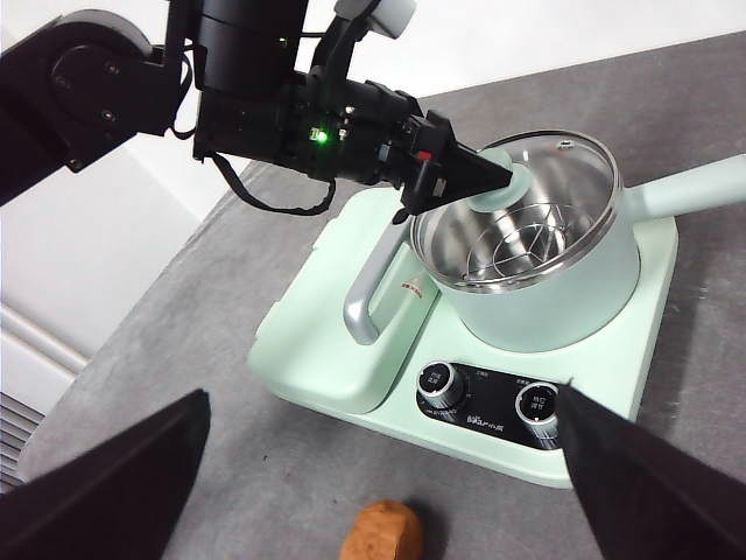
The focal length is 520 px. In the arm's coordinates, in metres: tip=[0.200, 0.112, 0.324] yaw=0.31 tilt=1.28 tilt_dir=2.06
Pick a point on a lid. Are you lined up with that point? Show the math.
Lid: at (561, 176)
Spot straight below the gripper: below the picture
Gap right in the picture ~ 0.066 m
Gap up in the picture ~ 0.280 m
Picture right, in the arm's axes = (cos(yaw), sin(yaw)) = (cos(0.31), sin(0.31)) = (0.952, 0.305)
Picture up, in the arm's axes = (-sin(yaw), cos(yaw)) = (-0.305, 0.952)
Move = gap right * picture right + gap up * picture up = 0.066 * (0.952, 0.305) + 0.280 * (-0.305, 0.952) = (-0.023, 0.287) m
New position = tip + move = (0.200, 0.112) + (-0.023, 0.287) = (0.177, 0.399) m
Length of the move = sqrt((-0.023)**2 + 0.287**2) = 0.288 m
Lined up (within 0.02 m)? 0.288 >= 0.02, so no
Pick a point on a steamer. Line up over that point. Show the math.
Steamer: at (548, 292)
Spot straight below the gripper: below the picture
Gap right in the picture ~ 0.028 m
Gap up in the picture ~ 0.188 m
Picture right, in the arm's axes = (cos(yaw), sin(yaw)) = (cos(0.31), sin(0.31)) = (0.952, 0.305)
Picture up, in the arm's axes = (-sin(yaw), cos(yaw)) = (-0.305, 0.952)
Move = gap right * picture right + gap up * picture up = 0.028 * (0.952, 0.305) + 0.188 * (-0.305, 0.952) = (-0.031, 0.188) m
New position = tip + move = (0.200, 0.112) + (-0.031, 0.188) = (0.169, 0.300) m
Length of the move = sqrt((-0.031)**2 + 0.188**2) = 0.191 m
Lined up already (within 0.02 m)? 0.191 >= 0.02, so no
